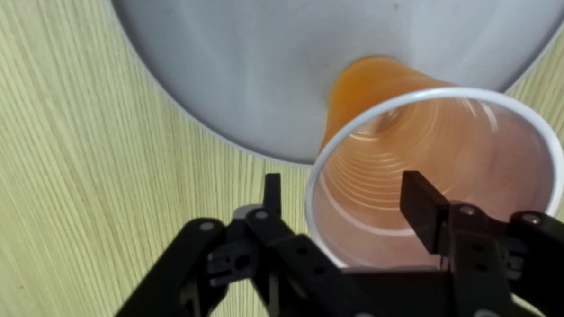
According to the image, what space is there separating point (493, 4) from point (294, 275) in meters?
0.202

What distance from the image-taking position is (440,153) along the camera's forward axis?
0.638 ft

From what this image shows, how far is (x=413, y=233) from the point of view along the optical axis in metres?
0.177

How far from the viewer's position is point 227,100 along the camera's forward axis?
230 mm

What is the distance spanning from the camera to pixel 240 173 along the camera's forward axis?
259 mm

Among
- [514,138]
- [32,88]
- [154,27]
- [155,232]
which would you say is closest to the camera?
[514,138]

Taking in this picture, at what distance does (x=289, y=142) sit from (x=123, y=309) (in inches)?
6.75

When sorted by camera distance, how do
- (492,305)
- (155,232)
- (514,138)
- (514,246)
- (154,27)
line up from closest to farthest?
(492,305)
(514,246)
(514,138)
(154,27)
(155,232)

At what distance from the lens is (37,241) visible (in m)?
0.299

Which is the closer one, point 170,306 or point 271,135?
point 170,306

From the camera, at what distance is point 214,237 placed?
11.1cm

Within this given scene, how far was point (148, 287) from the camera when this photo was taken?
3.53 inches

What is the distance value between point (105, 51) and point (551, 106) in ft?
0.974

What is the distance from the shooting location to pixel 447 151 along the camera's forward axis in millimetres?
189

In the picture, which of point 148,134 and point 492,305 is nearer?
point 492,305

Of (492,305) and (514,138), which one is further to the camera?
(514,138)

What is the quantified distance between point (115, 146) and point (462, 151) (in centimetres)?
22.6

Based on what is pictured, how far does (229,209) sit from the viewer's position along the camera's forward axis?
27.6cm

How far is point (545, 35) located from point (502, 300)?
0.650 feet

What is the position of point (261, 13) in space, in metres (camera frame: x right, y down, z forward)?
(-0.012, -0.087, 0.208)

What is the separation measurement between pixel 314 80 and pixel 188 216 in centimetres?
14.8

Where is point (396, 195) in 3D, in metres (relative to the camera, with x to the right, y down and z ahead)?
(0.065, 0.021, 0.199)

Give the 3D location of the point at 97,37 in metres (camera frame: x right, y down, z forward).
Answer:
(-0.117, -0.077, 0.220)
